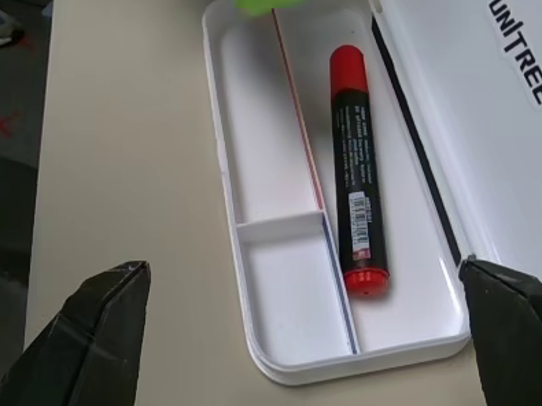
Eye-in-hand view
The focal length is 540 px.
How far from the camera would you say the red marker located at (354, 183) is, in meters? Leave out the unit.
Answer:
0.219
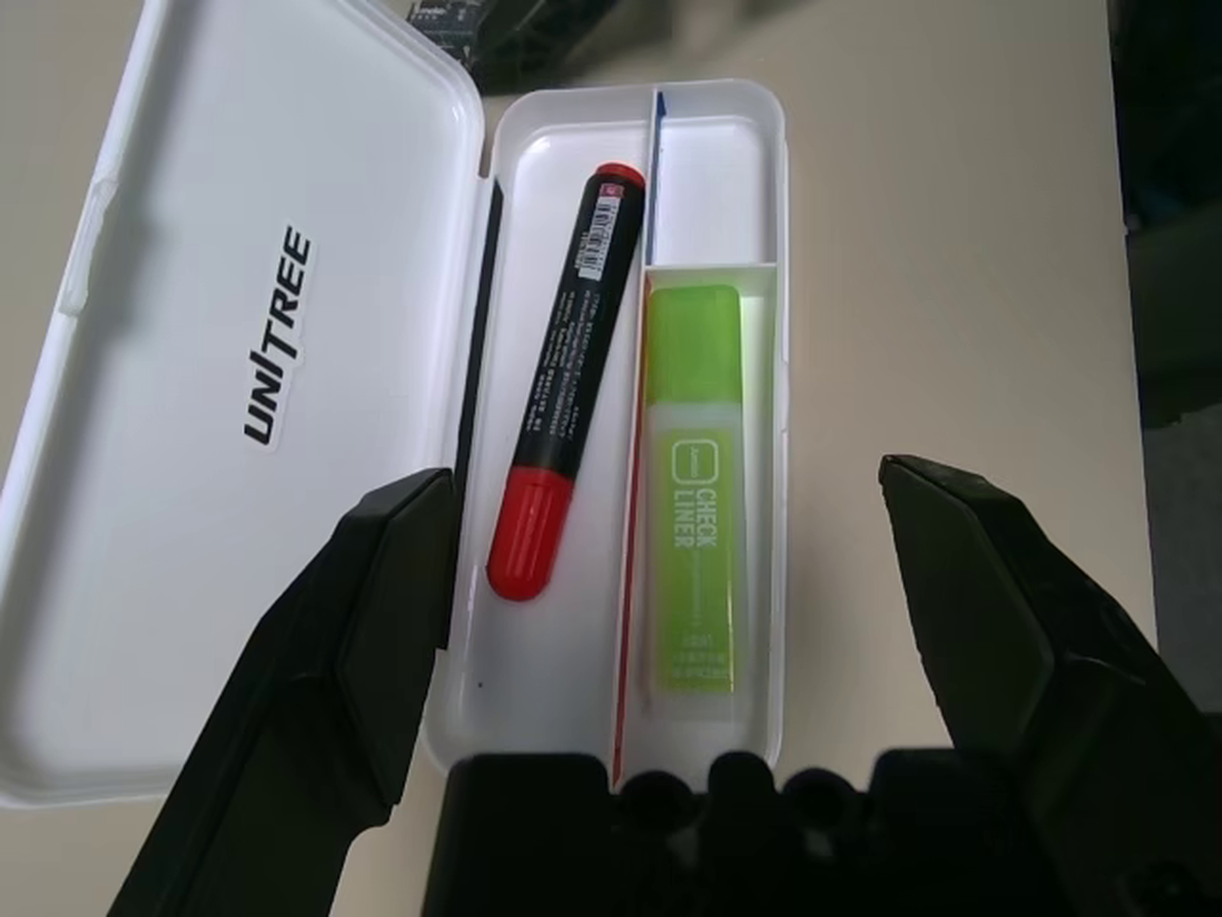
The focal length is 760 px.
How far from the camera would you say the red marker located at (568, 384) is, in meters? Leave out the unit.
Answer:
0.200
